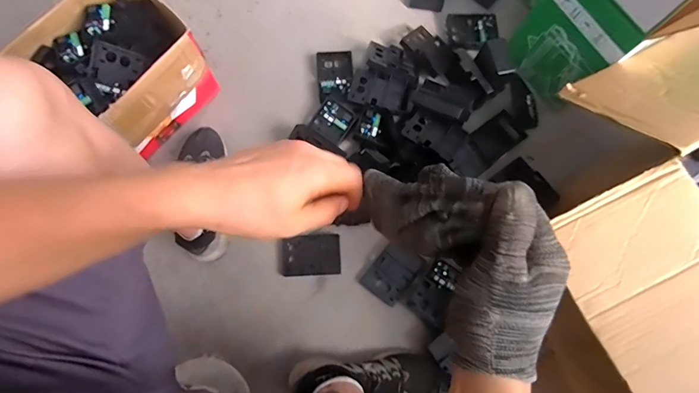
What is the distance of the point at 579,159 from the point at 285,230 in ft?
2.464

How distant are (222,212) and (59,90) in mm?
267

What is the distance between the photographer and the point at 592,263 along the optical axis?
0.483 m

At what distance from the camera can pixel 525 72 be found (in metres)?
0.877

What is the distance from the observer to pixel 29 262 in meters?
0.247

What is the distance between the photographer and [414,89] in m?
0.841

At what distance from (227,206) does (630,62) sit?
30.06 inches

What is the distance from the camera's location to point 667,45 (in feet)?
2.167

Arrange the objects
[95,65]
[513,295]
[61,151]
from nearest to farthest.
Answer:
[513,295] → [61,151] → [95,65]

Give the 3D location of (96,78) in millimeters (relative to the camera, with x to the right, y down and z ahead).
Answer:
(-487, -227, 703)

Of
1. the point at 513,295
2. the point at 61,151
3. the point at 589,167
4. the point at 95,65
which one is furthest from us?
the point at 589,167

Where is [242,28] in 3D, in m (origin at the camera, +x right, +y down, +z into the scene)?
(-0.269, -0.421, 0.914)

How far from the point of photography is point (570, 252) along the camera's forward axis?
1.585 ft

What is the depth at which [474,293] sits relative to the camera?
9.56 inches

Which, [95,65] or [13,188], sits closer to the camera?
[13,188]

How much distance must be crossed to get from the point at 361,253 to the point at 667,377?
1.681 feet

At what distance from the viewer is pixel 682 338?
0.461 m

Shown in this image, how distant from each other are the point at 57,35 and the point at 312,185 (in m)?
0.755

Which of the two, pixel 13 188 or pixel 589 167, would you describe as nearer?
pixel 13 188

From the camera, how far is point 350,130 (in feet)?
2.695

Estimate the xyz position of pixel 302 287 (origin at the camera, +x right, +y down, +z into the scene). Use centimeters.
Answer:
(-10.0, 19.4, 77.6)

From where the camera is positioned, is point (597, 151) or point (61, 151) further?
point (597, 151)

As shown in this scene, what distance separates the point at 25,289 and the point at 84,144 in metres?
0.179
